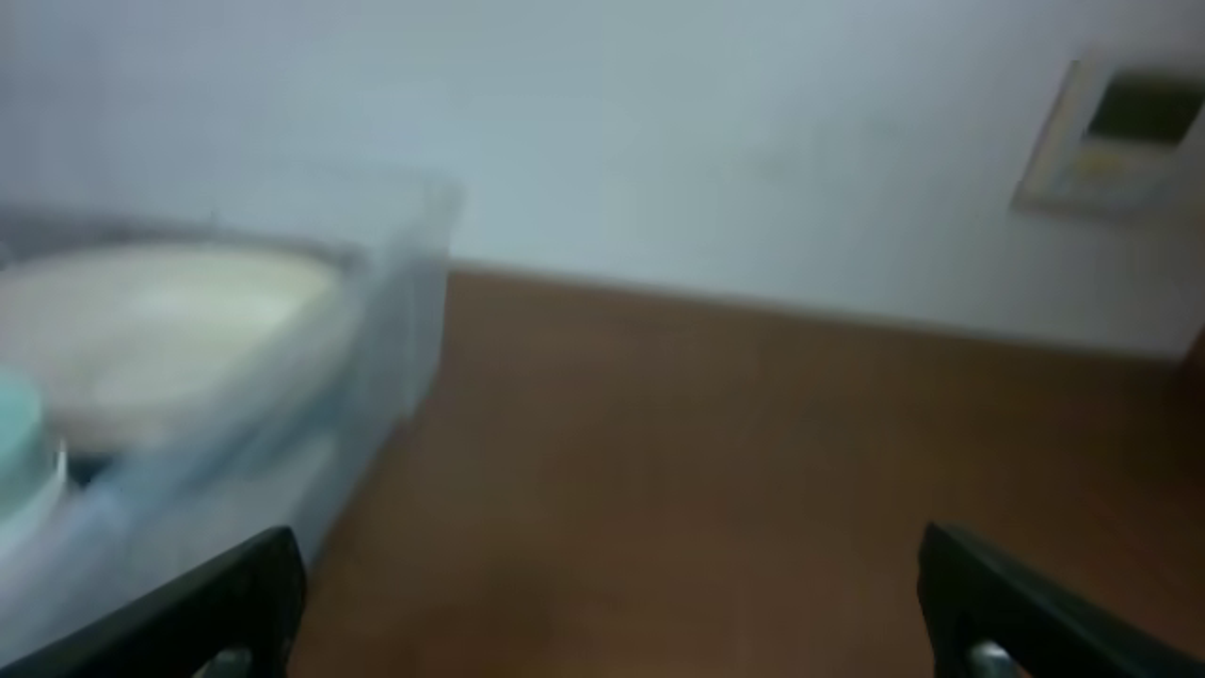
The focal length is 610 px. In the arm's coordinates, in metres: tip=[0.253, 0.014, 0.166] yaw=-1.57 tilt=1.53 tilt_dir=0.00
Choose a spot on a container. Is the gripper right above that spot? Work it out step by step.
Container: pixel (377, 377)
Where the gripper would land: below the picture
Offset right in the picture ~ -0.115 m
Offset up in the picture ~ 0.231 m
Picture right, in the arm's axes = (cos(yaw), sin(yaw)) = (cos(-1.57), sin(-1.57)) = (0.001, -1.000)
Picture up, in the arm's axes = (-sin(yaw), cos(yaw)) = (1.000, 0.001)
Move = offset right * picture right + offset up * picture up = -0.115 * (0.001, -1.000) + 0.231 * (1.000, 0.001) = (0.231, 0.115) m
New position = tip + move = (0.253, 0.014) + (0.231, 0.115) = (0.484, 0.129) m
Length of the move = sqrt(0.231**2 + 0.115**2) = 0.258 m
Lined up (within 0.02 m)? 0.258 >= 0.02, so no
